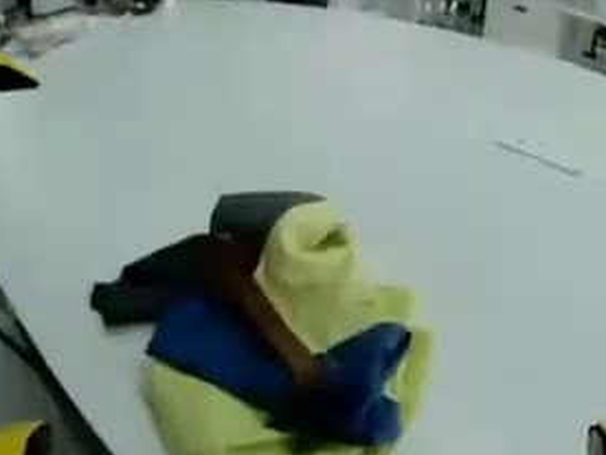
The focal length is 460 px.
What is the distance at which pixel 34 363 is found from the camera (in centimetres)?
32.9

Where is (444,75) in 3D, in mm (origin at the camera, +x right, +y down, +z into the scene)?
(267, -288, 827)

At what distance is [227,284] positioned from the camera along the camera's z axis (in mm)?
321

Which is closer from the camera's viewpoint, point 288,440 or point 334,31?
point 288,440

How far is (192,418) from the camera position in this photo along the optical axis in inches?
10.25

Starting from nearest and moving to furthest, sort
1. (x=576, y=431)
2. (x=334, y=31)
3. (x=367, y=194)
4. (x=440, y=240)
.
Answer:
1. (x=576, y=431)
2. (x=440, y=240)
3. (x=367, y=194)
4. (x=334, y=31)

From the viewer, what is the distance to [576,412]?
26.7cm

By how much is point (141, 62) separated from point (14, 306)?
2.469ft

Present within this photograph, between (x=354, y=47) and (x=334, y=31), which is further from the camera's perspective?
(x=334, y=31)

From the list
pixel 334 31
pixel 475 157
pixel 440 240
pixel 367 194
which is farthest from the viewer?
pixel 334 31

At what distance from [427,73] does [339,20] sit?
498 mm

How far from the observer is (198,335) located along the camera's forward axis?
304 millimetres

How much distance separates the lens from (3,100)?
2.842 ft

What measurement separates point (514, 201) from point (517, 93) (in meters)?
0.384

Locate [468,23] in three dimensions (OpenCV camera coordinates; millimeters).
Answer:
(1532, -1915, 3879)

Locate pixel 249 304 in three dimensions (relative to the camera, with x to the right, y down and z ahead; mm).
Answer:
(-36, 51, 309)

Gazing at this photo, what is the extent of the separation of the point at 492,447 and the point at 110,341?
28.6cm

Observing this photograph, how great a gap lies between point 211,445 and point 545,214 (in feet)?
1.332

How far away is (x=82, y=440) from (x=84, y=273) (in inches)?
6.60

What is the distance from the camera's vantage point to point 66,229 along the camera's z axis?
45.7cm

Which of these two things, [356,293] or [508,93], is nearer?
[356,293]

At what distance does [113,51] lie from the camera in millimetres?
1088

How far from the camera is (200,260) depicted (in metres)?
0.364
